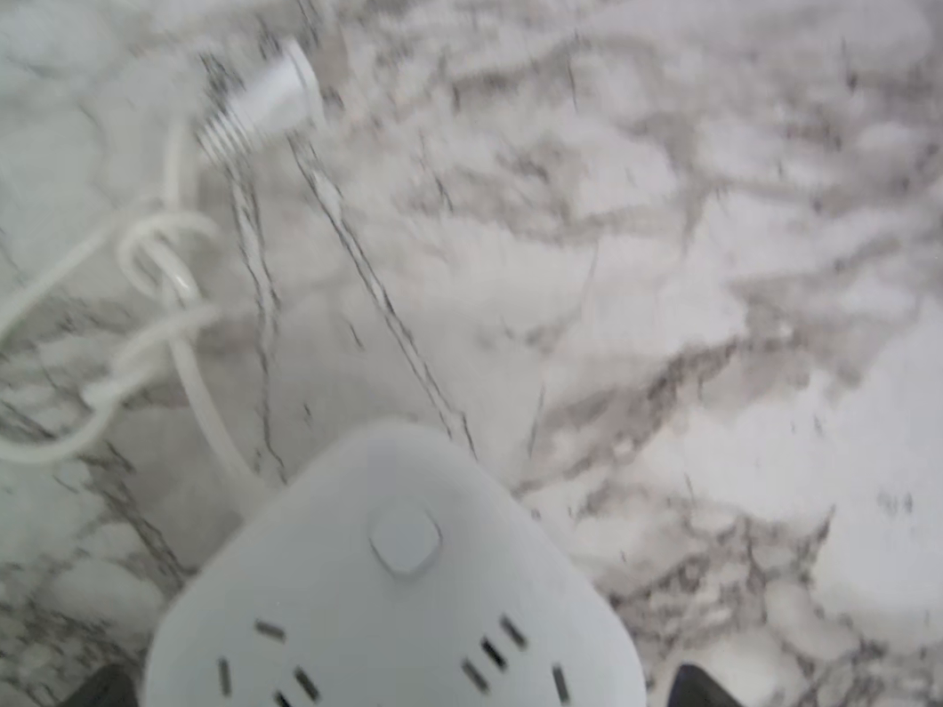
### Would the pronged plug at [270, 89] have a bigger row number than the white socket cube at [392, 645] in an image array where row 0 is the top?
no

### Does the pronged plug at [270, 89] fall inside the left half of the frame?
yes

